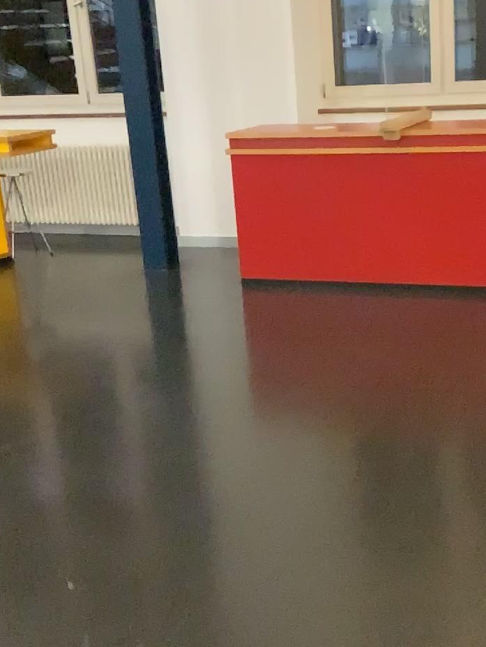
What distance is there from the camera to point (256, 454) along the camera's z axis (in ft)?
12.8

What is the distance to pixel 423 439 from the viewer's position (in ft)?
12.9

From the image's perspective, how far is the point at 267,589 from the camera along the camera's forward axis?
2.94 m

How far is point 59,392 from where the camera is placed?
476 cm

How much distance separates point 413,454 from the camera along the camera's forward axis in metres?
3.80

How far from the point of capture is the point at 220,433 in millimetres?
4130

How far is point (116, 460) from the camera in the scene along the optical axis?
13.0ft
